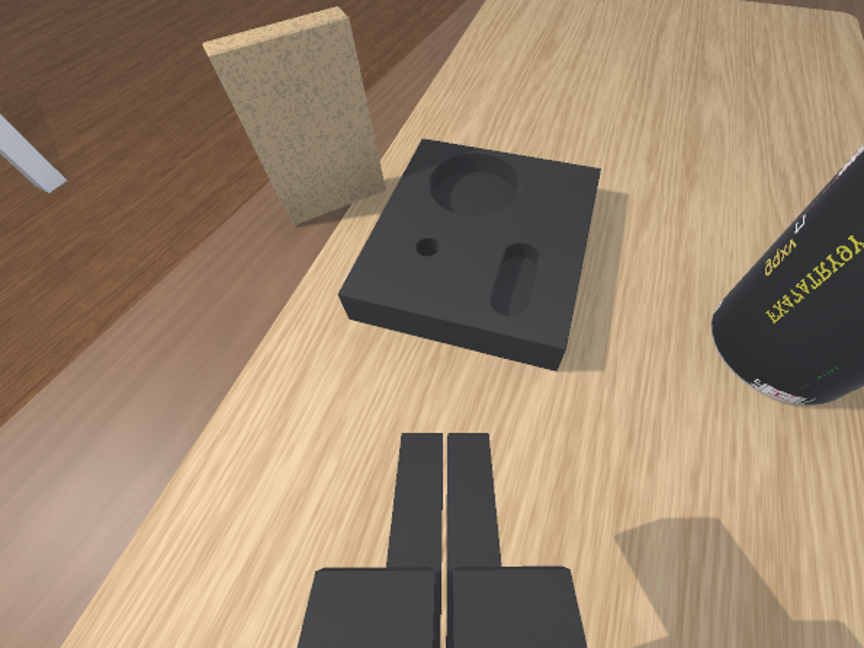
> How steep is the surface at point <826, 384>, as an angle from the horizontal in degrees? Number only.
90
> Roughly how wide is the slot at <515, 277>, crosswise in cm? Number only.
1.9
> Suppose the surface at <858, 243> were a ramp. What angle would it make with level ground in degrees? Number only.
90
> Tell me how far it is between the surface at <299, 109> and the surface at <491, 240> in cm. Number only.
11.6
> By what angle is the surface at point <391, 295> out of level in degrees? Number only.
0
